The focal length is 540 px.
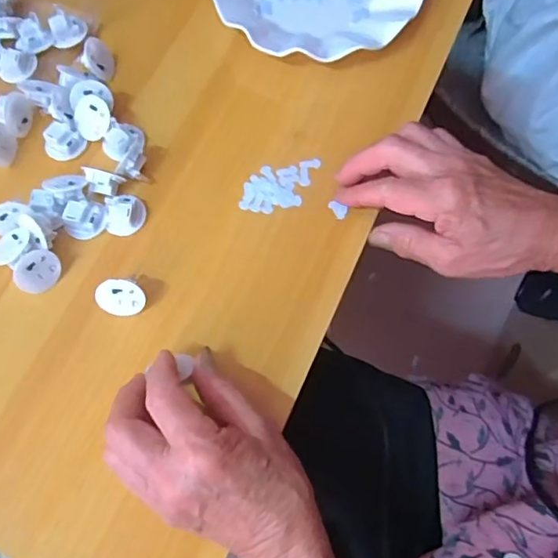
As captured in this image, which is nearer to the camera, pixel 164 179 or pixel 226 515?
pixel 226 515

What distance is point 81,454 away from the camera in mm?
335

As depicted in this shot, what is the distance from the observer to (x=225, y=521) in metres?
0.28

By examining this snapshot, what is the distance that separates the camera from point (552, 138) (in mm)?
896

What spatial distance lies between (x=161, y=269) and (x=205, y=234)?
0.142 ft

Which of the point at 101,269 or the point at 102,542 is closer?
the point at 102,542

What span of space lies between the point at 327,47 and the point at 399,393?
0.970 feet

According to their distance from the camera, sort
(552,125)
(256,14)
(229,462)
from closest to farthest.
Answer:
(229,462), (256,14), (552,125)

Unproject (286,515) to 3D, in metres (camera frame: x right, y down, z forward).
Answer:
(0.002, 0.126, 0.284)

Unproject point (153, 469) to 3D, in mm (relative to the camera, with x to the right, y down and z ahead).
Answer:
(-69, 104, 282)

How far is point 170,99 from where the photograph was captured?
46.6 cm

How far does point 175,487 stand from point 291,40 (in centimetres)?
37.4

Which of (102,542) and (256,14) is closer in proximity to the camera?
(102,542)

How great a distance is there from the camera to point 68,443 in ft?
1.11

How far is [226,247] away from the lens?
404 mm

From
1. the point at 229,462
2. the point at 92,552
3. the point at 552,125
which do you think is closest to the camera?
the point at 229,462

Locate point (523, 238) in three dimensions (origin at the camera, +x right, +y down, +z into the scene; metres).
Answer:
(0.148, -0.023, 0.355)

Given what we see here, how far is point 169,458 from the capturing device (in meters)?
0.28

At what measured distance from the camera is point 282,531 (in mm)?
282

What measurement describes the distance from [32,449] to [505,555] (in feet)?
1.01

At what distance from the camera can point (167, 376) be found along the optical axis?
0.31 m

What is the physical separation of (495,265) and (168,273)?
0.22 metres

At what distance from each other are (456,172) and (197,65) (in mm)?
249
